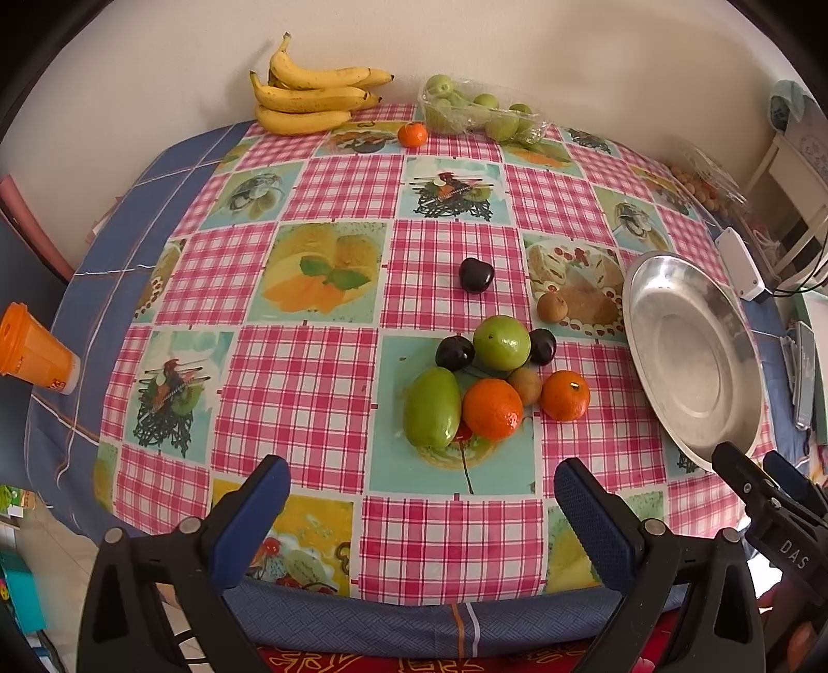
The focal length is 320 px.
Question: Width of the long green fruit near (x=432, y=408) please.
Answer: ~3.5 cm.

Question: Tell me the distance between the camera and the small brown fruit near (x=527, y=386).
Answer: ~20.6 cm.

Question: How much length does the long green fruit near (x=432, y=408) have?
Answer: ~5.3 cm.

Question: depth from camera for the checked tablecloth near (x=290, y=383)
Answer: ~22.4 cm.

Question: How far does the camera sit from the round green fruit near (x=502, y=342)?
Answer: ~19.6 cm.

